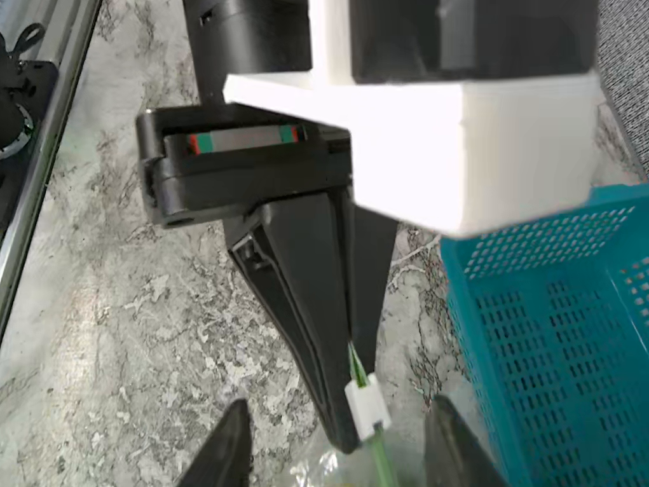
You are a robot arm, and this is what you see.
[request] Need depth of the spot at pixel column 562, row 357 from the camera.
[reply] 442 mm
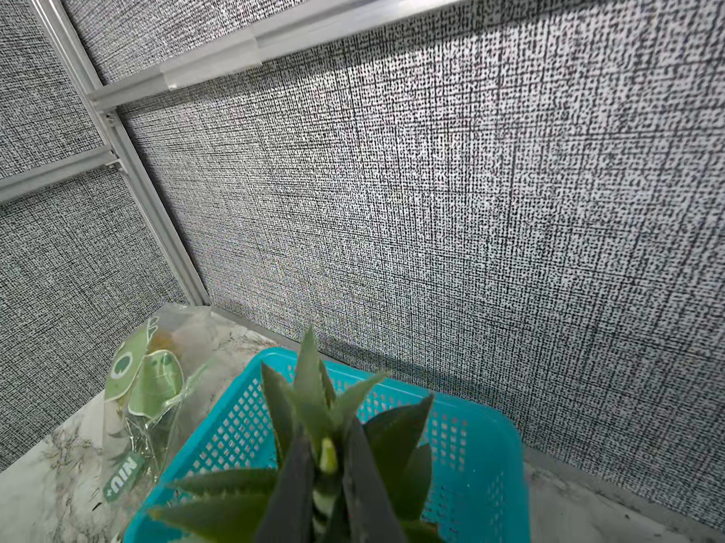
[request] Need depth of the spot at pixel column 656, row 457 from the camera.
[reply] 365 mm
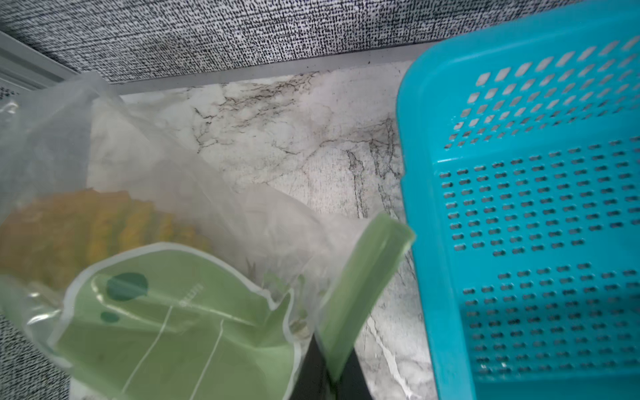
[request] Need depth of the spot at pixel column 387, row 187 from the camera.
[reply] 214 mm
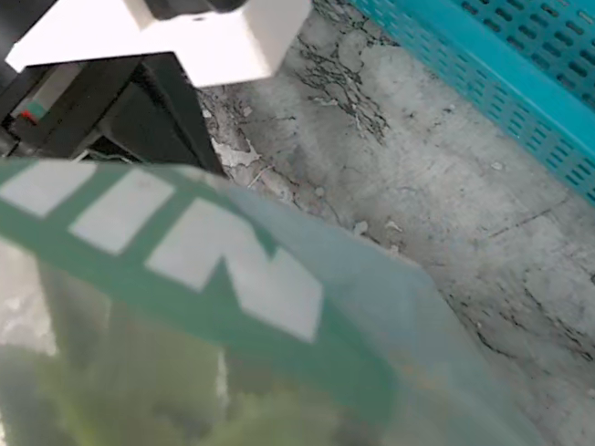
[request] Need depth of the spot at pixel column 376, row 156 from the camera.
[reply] 345 mm
